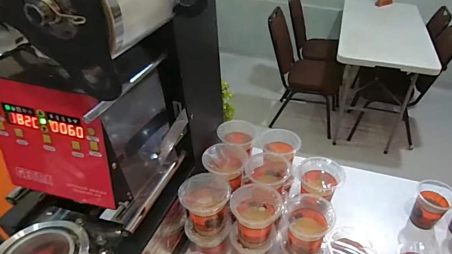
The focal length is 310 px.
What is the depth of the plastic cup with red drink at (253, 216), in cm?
58.9
